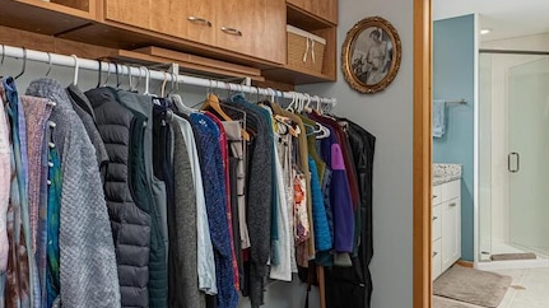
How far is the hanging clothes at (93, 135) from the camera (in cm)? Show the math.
Opposite edges: (68, 85), (105, 177)
True size ≈ 29.8 cm
Size in the image = √((105 - 68)² + (177 - 85)²) = 99 px
Focal length ≈ 410 px
Depth = focal length × true size / size in the image = 410 × 29.8 / 99 = 123.4 cm
